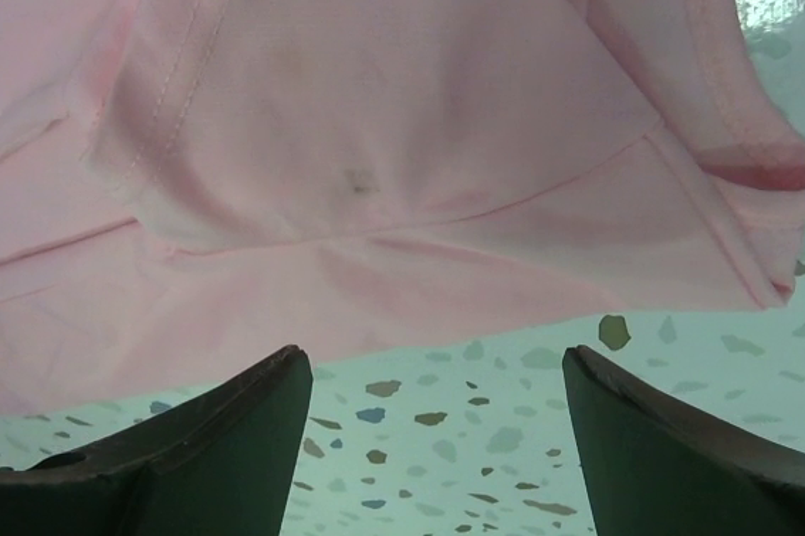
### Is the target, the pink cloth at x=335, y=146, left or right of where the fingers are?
Left.

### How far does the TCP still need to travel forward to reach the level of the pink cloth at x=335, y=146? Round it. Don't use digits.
Three inches.

